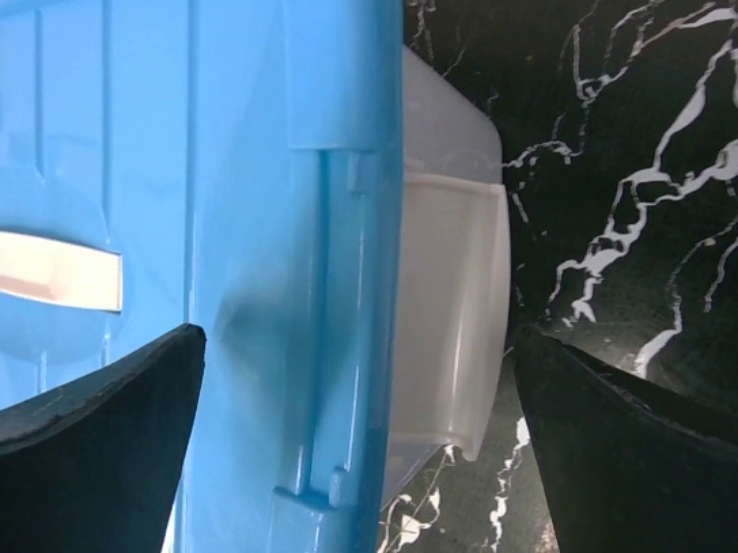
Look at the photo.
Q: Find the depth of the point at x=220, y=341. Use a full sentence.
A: The point at x=220, y=341 has a depth from the camera of 15.5 cm.
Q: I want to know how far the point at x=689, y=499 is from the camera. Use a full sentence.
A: The point at x=689, y=499 lies at roughly 7.0 cm from the camera.
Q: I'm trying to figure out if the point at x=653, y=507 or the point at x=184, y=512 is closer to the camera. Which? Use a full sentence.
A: Between the point at x=653, y=507 and the point at x=184, y=512, the one more in the foreground is the point at x=653, y=507.
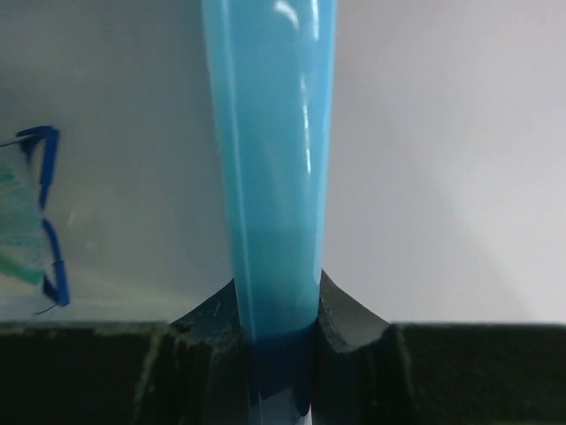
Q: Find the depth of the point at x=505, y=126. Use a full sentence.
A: The point at x=505, y=126 has a depth from the camera of 41.4 cm.
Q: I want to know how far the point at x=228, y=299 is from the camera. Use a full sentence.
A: The point at x=228, y=299 lies at roughly 9.3 cm from the camera.
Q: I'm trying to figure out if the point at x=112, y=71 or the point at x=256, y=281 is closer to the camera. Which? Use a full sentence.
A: Between the point at x=112, y=71 and the point at x=256, y=281, the one more in the foreground is the point at x=256, y=281.
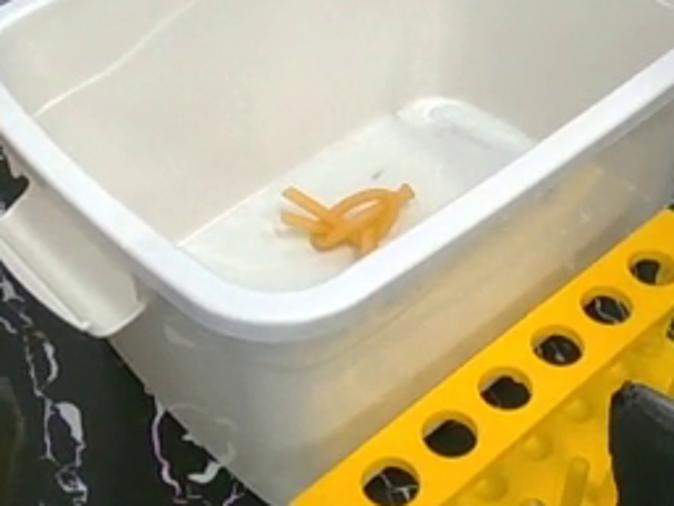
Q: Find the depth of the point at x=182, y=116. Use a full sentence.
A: The point at x=182, y=116 has a depth from the camera of 53.4 cm.
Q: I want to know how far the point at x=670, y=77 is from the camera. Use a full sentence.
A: The point at x=670, y=77 lies at roughly 40.4 cm from the camera.
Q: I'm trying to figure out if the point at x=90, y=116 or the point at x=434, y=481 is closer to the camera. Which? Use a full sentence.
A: Between the point at x=90, y=116 and the point at x=434, y=481, the one more in the foreground is the point at x=434, y=481.
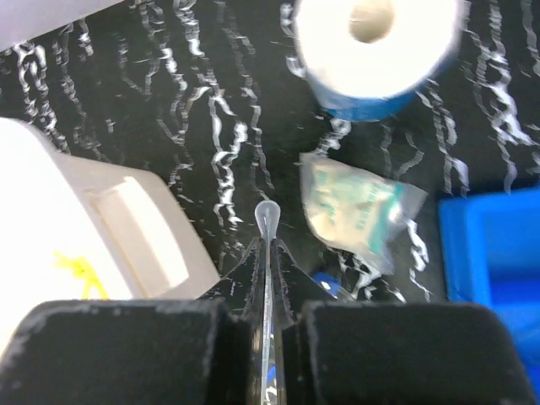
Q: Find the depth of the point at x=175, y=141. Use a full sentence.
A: The point at x=175, y=141 has a depth from the camera of 37.2 cm.
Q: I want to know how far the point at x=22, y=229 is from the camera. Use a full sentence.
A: The point at x=22, y=229 lies at roughly 35.3 cm from the camera.
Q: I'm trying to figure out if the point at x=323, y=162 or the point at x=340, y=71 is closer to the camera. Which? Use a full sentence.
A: Between the point at x=323, y=162 and the point at x=340, y=71, the one more in the foreground is the point at x=340, y=71.
